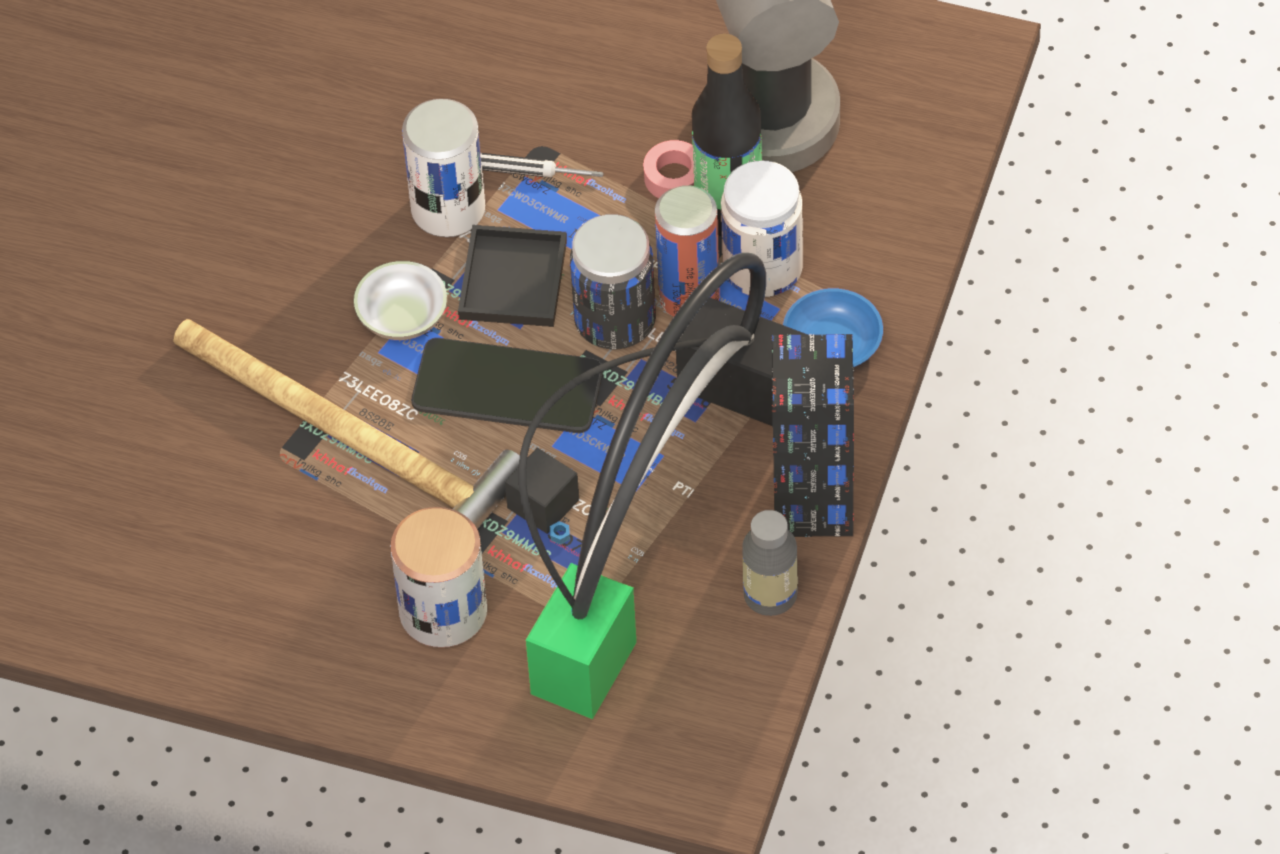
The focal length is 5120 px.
please estimate depth for the point at x=762, y=414
A rough figure will do.
Answer:
About 4.4 metres.
How far off is the bottle near x=769, y=565 from the can near x=439, y=576? A rough figure will do.
Answer:
About 0.3 metres.
Judging from the image, how far is the cube near x=544, y=490 from the point at x=747, y=393? A rough figure will do.
Answer:
About 0.2 metres.
What distance separates the cube near x=544, y=490 from the camera? A rough figure will do.
Answer:
About 4.3 metres.
Say the depth of the can near x=439, y=576. A rough figure will do.
Answer:
About 4.2 metres.
Estimate the distance from the camera to the point at x=619, y=312. A rough figure will do.
Answer:
About 4.4 metres.
Could you estimate how far the bottle near x=769, y=565 is from the camera? A rough figure will do.
Answer:
About 4.2 metres.
